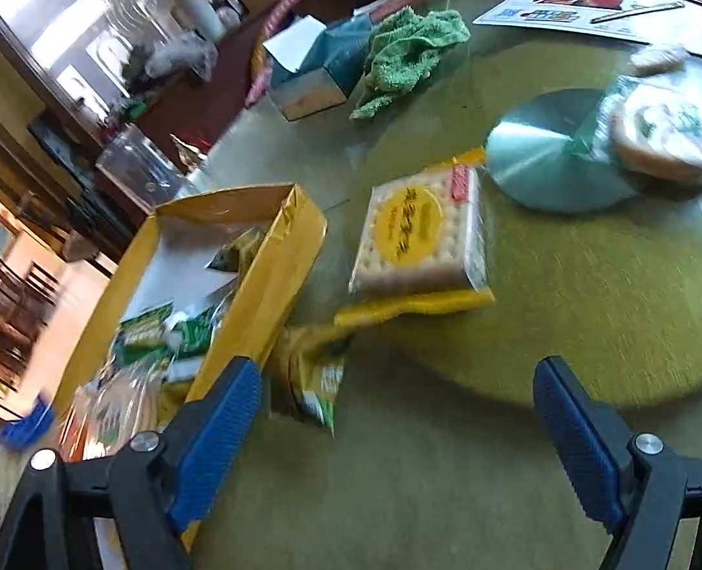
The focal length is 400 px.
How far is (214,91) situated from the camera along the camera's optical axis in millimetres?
1169

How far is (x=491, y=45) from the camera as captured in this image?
0.314 metres

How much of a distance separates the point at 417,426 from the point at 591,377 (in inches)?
3.58

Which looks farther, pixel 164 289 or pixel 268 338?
pixel 164 289

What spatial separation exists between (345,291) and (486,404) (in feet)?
0.361

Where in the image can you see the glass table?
[431,541]

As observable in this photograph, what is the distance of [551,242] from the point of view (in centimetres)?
18.7

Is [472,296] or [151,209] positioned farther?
[151,209]

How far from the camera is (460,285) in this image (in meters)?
0.179

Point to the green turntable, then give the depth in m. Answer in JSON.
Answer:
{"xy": [657, 295], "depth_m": 0.142}

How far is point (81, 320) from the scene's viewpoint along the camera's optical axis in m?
2.694

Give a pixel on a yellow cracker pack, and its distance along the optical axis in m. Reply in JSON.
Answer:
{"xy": [420, 231], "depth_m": 0.201}

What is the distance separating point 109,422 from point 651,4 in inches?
22.65

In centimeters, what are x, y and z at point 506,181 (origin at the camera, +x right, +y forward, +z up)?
(9.2, 21.9, 6.2)

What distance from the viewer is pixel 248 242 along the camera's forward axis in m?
0.249

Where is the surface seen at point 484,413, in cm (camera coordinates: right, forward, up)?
(6.4, 18.0, -6.4)

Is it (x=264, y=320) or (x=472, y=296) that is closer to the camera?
(x=472, y=296)

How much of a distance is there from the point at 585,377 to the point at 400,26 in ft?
1.138

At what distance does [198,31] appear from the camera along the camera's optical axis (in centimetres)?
110.1

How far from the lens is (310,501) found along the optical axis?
0.666ft
